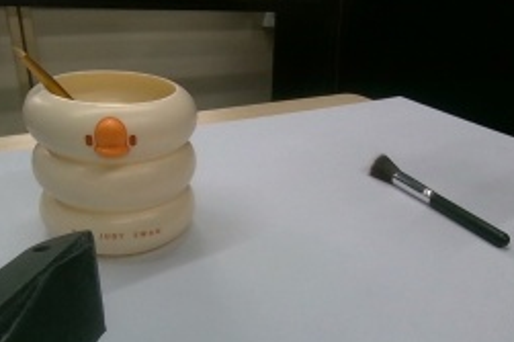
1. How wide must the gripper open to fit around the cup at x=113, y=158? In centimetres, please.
9.8 centimetres
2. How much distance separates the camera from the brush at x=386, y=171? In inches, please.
16.6 inches
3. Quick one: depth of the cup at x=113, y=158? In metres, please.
0.241 metres
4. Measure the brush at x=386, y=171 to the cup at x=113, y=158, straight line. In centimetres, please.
26.9 centimetres
